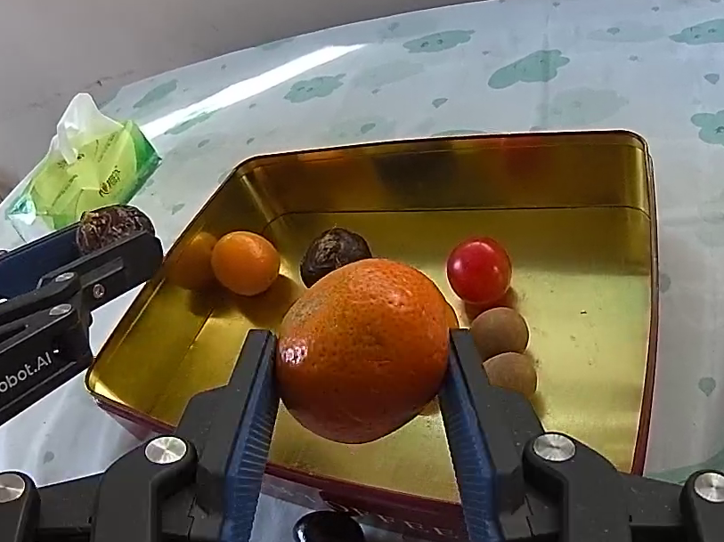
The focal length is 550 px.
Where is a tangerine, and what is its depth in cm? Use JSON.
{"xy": [363, 341], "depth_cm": 10.3}
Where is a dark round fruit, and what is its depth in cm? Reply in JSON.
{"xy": [329, 537], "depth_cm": 16.7}
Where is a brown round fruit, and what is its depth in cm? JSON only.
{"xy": [497, 329], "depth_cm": 21.0}
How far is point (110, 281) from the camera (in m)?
0.179
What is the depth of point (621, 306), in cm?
21.7
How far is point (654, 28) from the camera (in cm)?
38.7
